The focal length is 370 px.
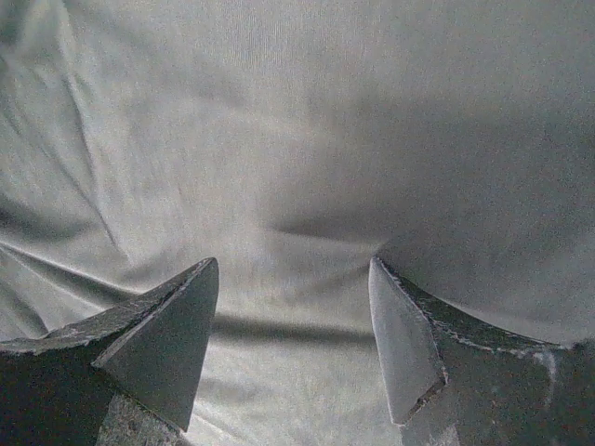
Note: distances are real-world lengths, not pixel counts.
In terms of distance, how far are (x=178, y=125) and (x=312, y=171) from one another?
6.6cm

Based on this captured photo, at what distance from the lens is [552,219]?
0.12 meters

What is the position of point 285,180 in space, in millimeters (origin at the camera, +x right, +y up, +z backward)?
(-8, 17, -151)

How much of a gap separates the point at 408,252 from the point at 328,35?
0.08 metres

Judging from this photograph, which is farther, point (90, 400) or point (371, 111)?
point (371, 111)

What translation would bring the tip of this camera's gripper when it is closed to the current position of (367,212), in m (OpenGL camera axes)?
(0.029, 0.022, 0.008)

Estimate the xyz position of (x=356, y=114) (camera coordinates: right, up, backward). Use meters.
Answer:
(0.018, 0.037, -0.126)

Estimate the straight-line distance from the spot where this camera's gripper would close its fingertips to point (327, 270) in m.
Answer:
0.02

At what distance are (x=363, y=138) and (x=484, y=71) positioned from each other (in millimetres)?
42

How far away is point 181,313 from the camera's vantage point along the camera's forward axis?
0.11 metres

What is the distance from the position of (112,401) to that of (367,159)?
4.07 inches

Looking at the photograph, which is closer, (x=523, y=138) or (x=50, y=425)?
(x=50, y=425)

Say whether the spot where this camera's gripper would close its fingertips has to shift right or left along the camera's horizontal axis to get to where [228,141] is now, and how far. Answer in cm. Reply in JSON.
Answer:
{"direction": "left", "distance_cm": 2.7}

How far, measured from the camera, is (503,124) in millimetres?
109

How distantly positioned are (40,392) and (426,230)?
0.391 ft

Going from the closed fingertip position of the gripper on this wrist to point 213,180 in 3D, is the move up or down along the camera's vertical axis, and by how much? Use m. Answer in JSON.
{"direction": "up", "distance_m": 0.037}

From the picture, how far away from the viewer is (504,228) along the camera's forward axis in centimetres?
12.3

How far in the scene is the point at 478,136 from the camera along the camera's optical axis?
0.11m

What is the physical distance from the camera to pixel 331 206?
0.15 metres

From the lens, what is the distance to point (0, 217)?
0.27m

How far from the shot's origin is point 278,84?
133 millimetres

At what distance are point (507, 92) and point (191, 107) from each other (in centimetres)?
11.7

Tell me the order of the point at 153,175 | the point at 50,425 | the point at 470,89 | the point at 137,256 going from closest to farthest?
the point at 50,425, the point at 470,89, the point at 153,175, the point at 137,256

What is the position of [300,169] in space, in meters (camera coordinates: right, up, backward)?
(-0.002, 0.021, -0.146)

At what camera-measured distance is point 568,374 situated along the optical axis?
40mm

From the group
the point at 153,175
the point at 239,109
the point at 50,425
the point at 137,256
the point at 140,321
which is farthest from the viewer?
the point at 137,256
